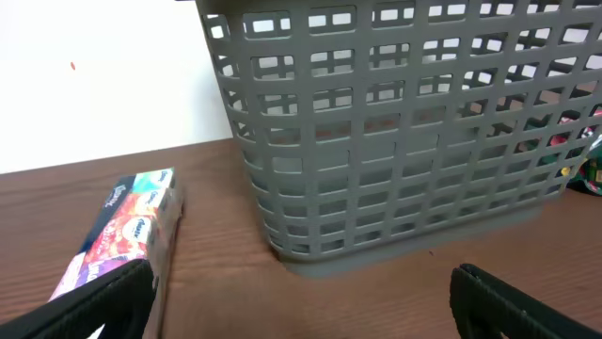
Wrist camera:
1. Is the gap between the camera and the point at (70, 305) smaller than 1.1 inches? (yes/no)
No.
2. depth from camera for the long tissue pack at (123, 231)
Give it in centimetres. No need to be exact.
29
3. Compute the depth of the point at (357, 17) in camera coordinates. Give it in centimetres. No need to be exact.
16
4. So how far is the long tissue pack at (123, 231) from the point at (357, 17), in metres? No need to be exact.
0.28
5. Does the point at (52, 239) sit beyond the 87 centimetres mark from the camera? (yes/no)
No.
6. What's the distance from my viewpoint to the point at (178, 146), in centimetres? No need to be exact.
60
